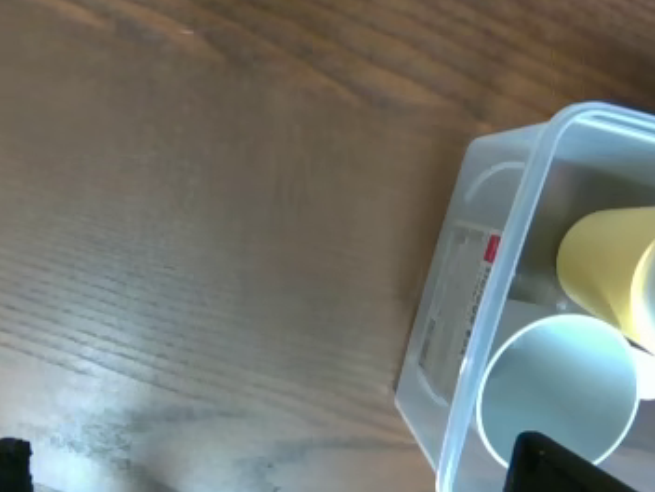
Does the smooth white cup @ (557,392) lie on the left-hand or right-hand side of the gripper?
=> right
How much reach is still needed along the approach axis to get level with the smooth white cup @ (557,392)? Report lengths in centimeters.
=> 17 cm in the pointing direction.
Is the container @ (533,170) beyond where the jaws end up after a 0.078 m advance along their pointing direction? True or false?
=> true
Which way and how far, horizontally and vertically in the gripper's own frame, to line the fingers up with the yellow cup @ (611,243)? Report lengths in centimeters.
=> The in-plane displacement from the gripper axis to the yellow cup @ (611,243) amounts to 17 cm right and 5 cm down.
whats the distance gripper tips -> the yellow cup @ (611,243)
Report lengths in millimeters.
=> roughly 265 mm
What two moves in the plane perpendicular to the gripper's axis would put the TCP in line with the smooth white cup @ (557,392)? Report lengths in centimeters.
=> Move the gripper 15 cm right and 12 cm down.
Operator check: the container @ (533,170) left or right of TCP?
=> Right!
